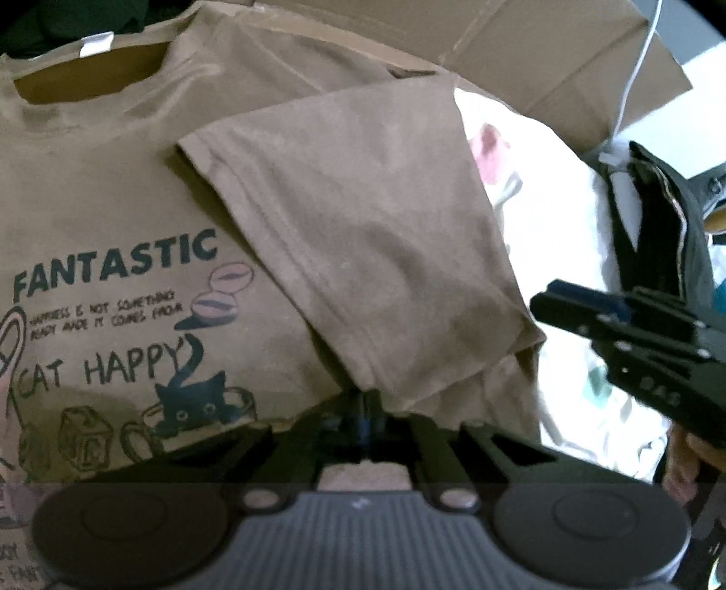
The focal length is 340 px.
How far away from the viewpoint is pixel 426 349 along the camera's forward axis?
0.559 ft

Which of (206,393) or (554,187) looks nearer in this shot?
(206,393)

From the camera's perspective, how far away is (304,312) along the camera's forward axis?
15.5 cm

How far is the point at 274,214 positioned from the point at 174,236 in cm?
5.1

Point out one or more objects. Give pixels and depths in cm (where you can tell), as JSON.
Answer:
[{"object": "brown T-shirt", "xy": [114, 190], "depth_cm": 12.6}, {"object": "dark bag", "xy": [653, 218]}]

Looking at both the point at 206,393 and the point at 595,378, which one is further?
the point at 595,378

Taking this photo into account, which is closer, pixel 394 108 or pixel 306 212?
pixel 306 212

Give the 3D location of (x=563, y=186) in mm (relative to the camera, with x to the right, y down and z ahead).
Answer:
(200, -131, 269)

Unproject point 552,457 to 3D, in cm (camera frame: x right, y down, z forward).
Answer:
(4.9, 3.6, 7.1)

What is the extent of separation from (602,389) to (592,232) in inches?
6.53

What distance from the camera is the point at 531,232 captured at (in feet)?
0.789

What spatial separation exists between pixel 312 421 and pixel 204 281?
0.086 meters

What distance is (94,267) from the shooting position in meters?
0.119

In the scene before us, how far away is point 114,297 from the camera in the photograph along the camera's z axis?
12.2 centimetres

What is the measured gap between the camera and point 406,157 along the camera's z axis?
197 mm

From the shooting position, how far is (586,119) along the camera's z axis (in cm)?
28.7

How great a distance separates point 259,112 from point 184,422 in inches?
6.56

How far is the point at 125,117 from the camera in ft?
0.422
